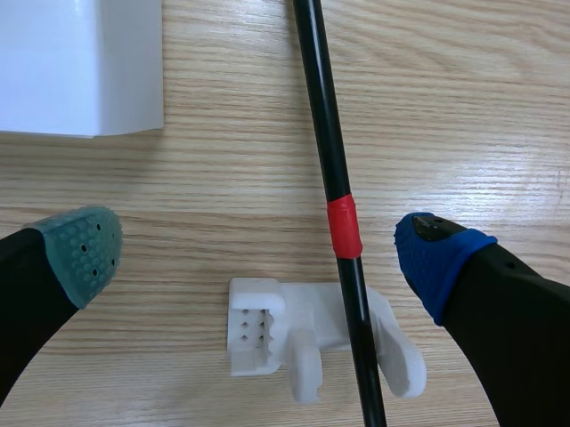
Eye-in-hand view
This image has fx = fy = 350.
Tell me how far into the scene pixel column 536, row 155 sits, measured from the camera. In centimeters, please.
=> 20.1
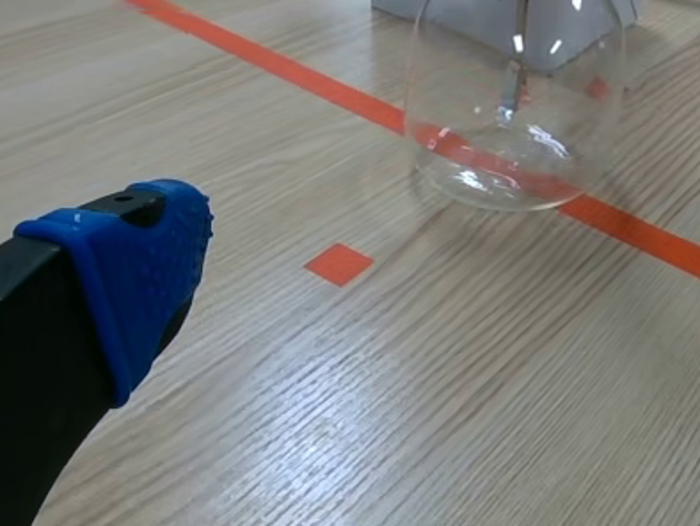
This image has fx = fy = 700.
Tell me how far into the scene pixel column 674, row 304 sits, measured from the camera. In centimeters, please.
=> 25.7
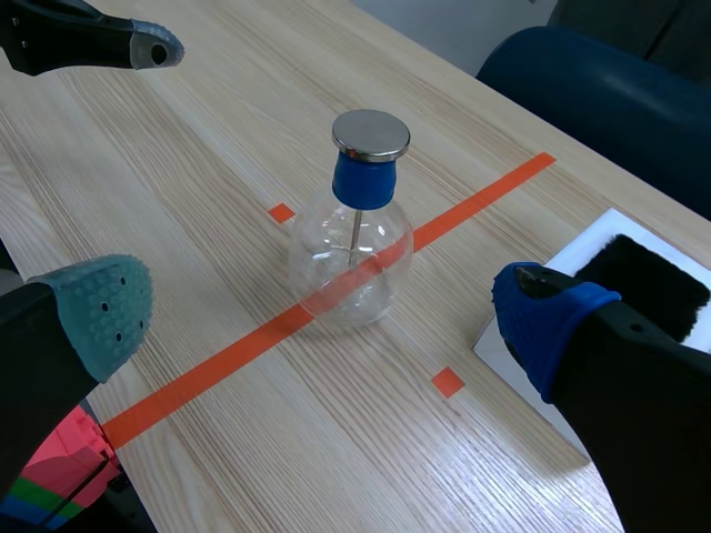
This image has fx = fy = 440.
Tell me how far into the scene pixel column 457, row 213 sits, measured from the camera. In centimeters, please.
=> 45.3
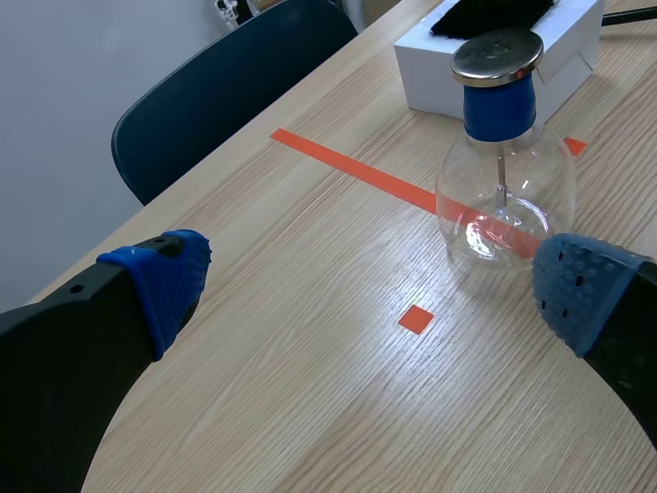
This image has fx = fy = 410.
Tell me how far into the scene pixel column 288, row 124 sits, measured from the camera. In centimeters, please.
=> 54.0
